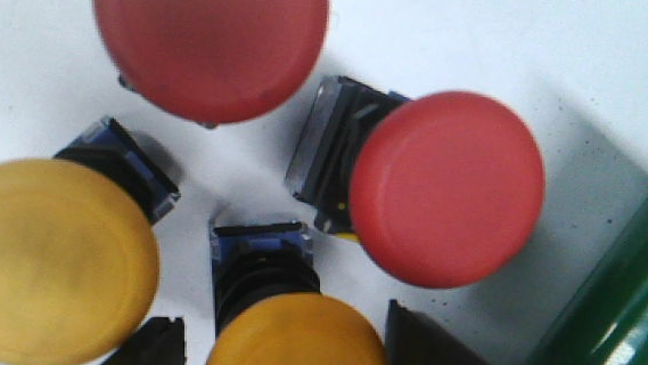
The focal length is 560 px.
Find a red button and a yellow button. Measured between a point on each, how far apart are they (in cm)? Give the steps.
Red button: pixel (446, 189), depth ≈ 10.4 cm
Yellow button: pixel (41, 261), depth ≈ 9.5 cm
Gap in the image plane ≈ 7.2 cm
Depth gap = 10.4 − 9.5 = 0.9 cm
Distance = √(gap in the image plane² + depth gap²) = √(7.2² + 0.9²) = 7.3 cm
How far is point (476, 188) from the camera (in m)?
0.105
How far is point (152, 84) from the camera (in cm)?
9.3
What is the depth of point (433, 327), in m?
0.110
